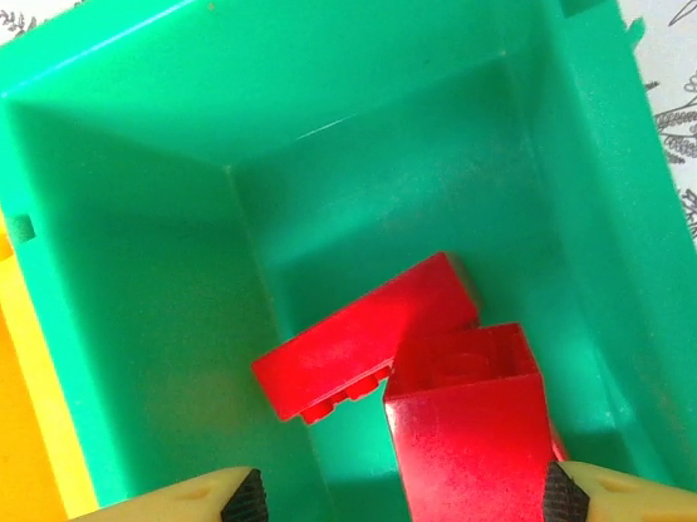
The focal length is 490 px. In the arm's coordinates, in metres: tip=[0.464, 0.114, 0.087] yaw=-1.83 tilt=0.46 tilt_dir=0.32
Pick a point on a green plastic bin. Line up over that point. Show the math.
Green plastic bin: at (217, 168)
Where the gripper would land: (417, 466)
Offset right in the picture ≈ -0.079 m
Offset up in the picture ≈ 0.077 m
Picture right, in the arm's axes = (cos(yaw), sin(yaw)) = (cos(-1.83), sin(-1.83)) = (-0.256, -0.967)
Picture up, in the arm's axes = (-sin(yaw), cos(yaw)) = (0.967, -0.256)
Move = offset right × picture right + offset up × picture up = -0.079 × (-0.256, -0.967) + 0.077 × (0.967, -0.256) = (0.095, 0.057) m
Target = tip + move = (0.464, 0.114) + (0.095, 0.057) = (0.559, 0.171) m
Distance to move = √(0.095² + 0.057²) = 0.111 m
Lined up already (within 0.02 m)? 0.111 ≥ 0.02, so no
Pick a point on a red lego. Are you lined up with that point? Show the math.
Red lego: at (338, 360)
Where the gripper would land: (417, 466)
Offset right in the picture ≈ -0.028 m
Offset up in the picture ≈ 0.017 m
Picture right, in the arm's axes = (cos(yaw), sin(yaw)) = (cos(-1.83), sin(-1.83)) = (-0.256, -0.967)
Picture up, in the arm's axes = (-sin(yaw), cos(yaw)) = (0.967, -0.256)
Move = offset right × picture right + offset up × picture up = -0.028 × (-0.256, -0.967) + 0.017 × (0.967, -0.256) = (0.024, 0.023) m
Target = tip + move = (0.464, 0.114) + (0.024, 0.023) = (0.488, 0.137) m
Distance to move = √(0.024² + 0.023²) = 0.033 m
Lined up (within 0.02 m)? 0.033 ≥ 0.02, so no
